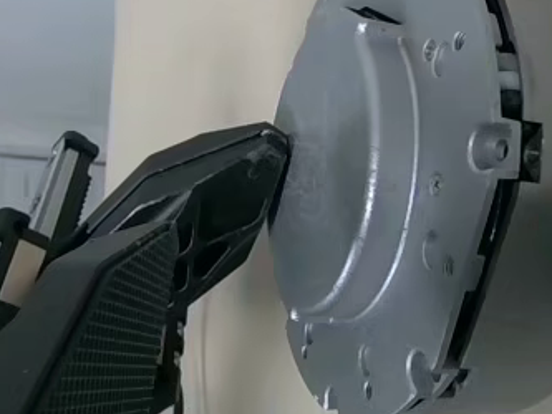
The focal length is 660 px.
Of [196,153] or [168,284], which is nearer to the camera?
[168,284]

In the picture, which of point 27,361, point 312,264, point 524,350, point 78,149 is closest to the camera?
point 27,361

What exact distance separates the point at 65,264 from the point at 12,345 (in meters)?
0.015

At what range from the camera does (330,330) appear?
119mm

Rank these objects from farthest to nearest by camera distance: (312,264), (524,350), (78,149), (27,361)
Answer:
(78,149)
(312,264)
(524,350)
(27,361)

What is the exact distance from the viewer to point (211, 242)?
0.138 meters

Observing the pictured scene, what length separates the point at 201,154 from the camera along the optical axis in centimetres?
14.5

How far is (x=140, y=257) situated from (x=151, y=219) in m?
0.059

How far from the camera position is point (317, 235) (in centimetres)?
12.3

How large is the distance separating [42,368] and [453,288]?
0.157ft

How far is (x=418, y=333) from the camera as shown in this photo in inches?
3.51

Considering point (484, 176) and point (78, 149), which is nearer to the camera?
point (484, 176)

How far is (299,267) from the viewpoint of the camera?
0.432 feet

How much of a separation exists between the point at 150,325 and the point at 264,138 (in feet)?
0.192

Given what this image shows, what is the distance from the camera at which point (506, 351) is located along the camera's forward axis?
86mm

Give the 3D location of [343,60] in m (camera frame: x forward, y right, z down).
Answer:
(0.106, 0.011, -0.024)

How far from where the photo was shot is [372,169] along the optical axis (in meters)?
0.094

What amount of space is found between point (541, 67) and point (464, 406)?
49 millimetres

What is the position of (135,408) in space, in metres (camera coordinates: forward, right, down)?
(0.085, -0.018, 0.025)

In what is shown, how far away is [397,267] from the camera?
9.7cm

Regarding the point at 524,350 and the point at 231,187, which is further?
the point at 231,187

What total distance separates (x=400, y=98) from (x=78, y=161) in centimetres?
12.4

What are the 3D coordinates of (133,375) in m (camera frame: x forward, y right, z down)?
(0.084, -0.018, 0.021)
